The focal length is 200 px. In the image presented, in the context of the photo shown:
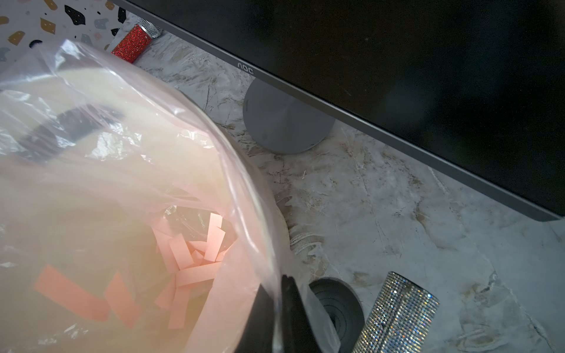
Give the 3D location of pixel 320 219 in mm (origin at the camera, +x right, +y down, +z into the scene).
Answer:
(79, 77, 371)

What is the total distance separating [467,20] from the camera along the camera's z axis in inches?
3.98

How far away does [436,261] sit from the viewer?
33.2 centimetres

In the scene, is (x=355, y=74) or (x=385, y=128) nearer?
(x=355, y=74)

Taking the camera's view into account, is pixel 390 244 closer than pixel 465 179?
No

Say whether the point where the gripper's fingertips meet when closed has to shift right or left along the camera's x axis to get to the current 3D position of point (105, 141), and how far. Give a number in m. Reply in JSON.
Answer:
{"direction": "left", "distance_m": 0.142}

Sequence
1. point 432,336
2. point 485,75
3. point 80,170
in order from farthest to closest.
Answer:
point 432,336, point 80,170, point 485,75

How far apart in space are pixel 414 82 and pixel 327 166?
0.253m

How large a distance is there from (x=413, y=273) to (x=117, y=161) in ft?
1.434

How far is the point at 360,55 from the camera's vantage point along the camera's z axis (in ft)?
0.478

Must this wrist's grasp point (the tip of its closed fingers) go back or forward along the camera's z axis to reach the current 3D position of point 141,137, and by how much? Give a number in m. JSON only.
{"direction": "forward", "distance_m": 0.058}

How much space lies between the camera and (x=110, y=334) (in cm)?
20.7

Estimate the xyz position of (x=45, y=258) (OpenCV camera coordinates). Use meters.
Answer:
(-0.216, 0.072, 0.183)

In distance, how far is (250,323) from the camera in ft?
0.219

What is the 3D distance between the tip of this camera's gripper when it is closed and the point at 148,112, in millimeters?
130

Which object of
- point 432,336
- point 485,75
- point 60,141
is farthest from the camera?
point 432,336

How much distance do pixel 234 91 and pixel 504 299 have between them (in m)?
0.598

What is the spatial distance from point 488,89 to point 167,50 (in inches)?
24.09

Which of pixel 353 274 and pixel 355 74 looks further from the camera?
pixel 353 274

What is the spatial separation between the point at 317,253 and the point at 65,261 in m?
0.330

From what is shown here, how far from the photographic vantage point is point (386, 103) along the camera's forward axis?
0.531 ft

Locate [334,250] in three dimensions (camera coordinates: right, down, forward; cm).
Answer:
(10.1, 12.6, 35.7)

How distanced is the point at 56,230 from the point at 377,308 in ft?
0.979

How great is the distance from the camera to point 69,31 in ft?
1.639

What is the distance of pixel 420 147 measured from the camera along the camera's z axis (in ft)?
0.576

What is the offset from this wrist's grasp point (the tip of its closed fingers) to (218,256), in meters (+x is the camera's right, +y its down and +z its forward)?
(-0.093, 0.067, 0.211)

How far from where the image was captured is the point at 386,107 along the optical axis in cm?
16.5
